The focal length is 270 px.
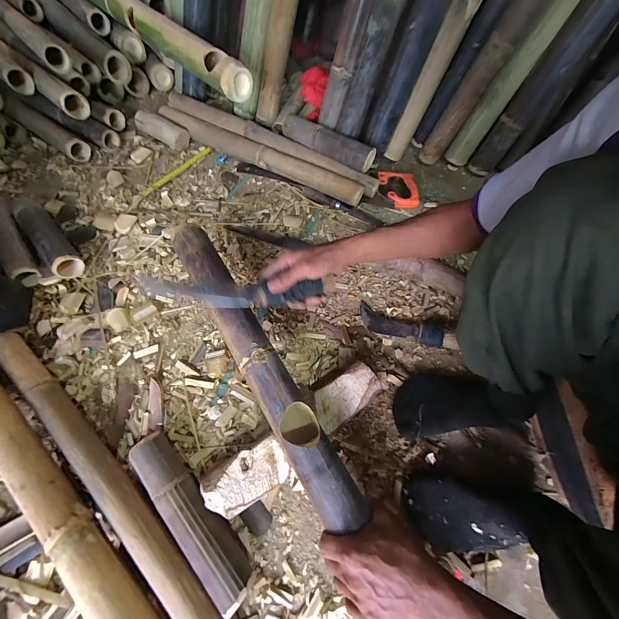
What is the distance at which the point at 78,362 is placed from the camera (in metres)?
0.522

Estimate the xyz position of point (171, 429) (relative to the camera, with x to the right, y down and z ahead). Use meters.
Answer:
(-0.251, 0.219, 0.484)

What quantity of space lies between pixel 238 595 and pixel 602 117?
62.8 cm

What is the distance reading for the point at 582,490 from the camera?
0.415m

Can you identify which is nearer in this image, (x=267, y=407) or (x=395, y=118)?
(x=267, y=407)

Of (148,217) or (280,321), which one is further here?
(148,217)

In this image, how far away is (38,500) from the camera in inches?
14.95

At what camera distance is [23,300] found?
0.548 m

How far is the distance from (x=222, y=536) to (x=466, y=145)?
102.0cm

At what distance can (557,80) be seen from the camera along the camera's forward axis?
59.2cm

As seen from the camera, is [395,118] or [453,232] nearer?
[453,232]

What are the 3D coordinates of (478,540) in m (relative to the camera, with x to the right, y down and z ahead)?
(0.260, 0.356, 0.410)

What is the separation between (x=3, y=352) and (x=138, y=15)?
768 mm

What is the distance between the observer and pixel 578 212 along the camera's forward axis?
18.6 cm

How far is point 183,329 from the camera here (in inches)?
22.39

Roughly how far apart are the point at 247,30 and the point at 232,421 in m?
0.972

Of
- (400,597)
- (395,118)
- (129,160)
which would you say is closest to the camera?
(400,597)

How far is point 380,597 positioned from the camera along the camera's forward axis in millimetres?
302

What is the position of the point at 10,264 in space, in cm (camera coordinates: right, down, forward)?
(-61.6, -9.2, 54.8)

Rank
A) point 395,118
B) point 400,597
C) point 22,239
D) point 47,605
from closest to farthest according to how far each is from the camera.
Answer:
point 400,597
point 47,605
point 22,239
point 395,118

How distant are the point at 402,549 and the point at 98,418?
53.4cm

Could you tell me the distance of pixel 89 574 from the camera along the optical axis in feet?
1.156

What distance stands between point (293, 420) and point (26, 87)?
1075 millimetres
